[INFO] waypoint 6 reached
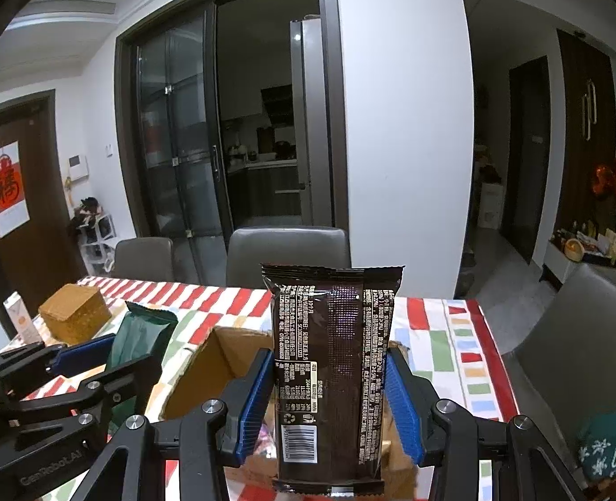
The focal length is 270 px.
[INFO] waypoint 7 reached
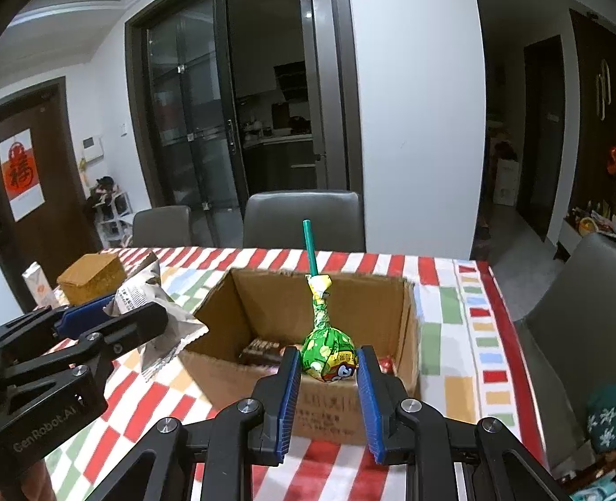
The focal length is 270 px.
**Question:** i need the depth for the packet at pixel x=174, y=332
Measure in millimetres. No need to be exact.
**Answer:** Around 137 millimetres.

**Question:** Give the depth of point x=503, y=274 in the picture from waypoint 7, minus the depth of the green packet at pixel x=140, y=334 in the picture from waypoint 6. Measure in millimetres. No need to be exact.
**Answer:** 1471 millimetres.

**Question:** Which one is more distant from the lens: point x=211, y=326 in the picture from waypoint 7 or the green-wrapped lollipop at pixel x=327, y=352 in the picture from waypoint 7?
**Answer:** Point x=211, y=326 in the picture from waypoint 7.

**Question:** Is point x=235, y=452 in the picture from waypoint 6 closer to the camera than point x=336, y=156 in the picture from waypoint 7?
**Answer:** Yep.

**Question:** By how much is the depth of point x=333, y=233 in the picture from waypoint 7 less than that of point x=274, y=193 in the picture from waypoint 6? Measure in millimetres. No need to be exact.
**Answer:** 2736 millimetres.

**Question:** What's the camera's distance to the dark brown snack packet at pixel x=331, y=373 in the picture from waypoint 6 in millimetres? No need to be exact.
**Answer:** Around 107 millimetres.

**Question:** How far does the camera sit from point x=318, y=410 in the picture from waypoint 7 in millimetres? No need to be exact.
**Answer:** Around 217 millimetres.

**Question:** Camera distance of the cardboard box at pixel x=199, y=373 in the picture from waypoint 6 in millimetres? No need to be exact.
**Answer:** Around 279 millimetres.

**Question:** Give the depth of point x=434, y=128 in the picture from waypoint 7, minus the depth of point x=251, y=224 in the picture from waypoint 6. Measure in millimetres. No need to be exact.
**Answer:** -2403 millimetres.

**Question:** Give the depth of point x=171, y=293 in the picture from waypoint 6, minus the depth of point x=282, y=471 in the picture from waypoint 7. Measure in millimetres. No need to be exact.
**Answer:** 470 millimetres.

